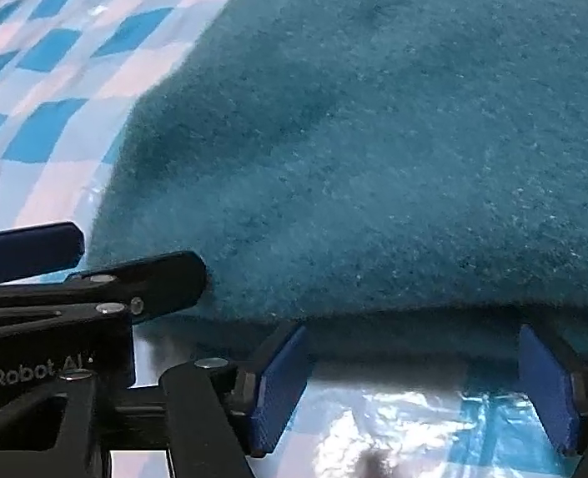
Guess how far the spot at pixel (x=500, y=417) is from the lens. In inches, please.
roughly 7.2 inches
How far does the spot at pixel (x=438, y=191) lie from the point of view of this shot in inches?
roughly 6.8 inches
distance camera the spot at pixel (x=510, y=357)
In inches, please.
roughly 7.2 inches
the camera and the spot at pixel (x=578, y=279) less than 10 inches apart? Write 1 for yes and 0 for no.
1
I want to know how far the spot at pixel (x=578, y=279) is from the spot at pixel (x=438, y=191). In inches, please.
roughly 1.9 inches
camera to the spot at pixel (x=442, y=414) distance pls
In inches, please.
roughly 7.6 inches
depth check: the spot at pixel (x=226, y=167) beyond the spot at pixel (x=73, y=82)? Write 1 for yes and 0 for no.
0
